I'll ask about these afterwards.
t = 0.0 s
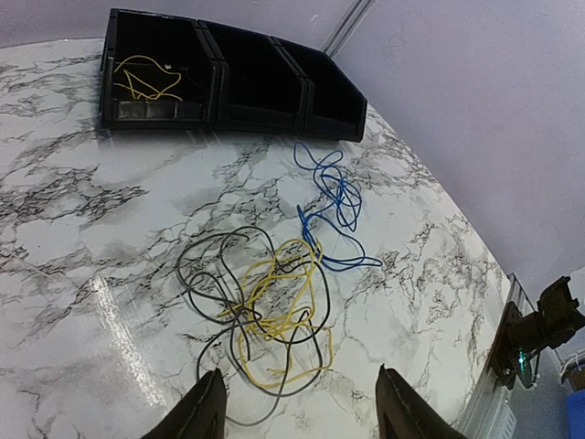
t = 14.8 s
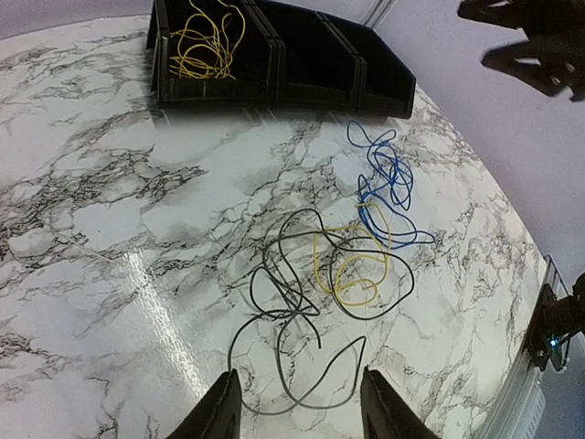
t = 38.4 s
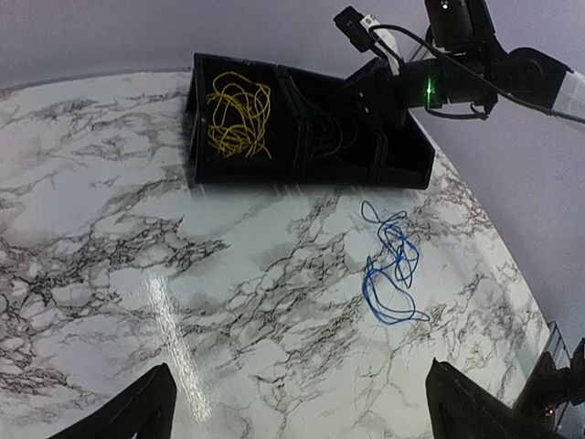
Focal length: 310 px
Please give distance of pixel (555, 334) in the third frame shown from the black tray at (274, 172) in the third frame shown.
27.1 inches

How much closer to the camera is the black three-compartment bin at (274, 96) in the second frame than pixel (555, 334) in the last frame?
7.4 inches

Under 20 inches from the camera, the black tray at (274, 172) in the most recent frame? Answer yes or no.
Yes

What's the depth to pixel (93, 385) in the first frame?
6.0 inches

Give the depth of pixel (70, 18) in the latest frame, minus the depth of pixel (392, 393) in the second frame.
8.2 inches

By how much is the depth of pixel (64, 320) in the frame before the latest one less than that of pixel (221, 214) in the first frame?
4.9 inches

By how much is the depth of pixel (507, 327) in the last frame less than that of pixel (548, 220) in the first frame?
3.0 inches

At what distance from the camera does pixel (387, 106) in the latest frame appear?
12.9 inches

